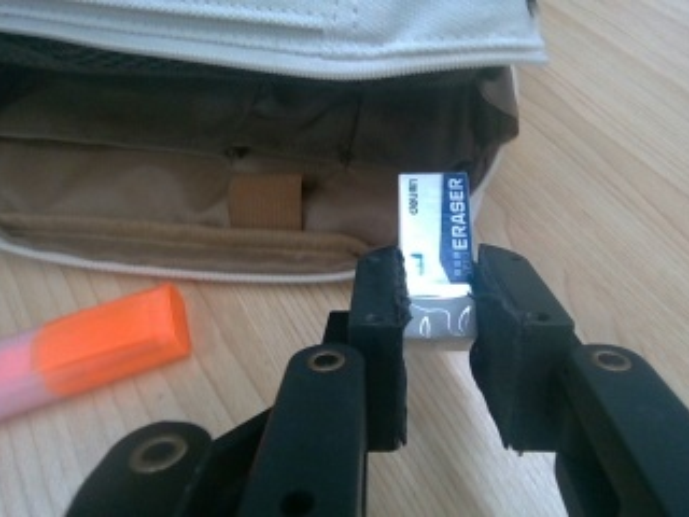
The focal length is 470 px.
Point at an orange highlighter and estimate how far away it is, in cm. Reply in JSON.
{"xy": [123, 337], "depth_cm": 14.0}
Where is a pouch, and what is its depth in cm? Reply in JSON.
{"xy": [184, 138], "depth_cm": 18.0}
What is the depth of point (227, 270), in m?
0.156
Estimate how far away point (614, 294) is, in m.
0.152
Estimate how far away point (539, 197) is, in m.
0.172
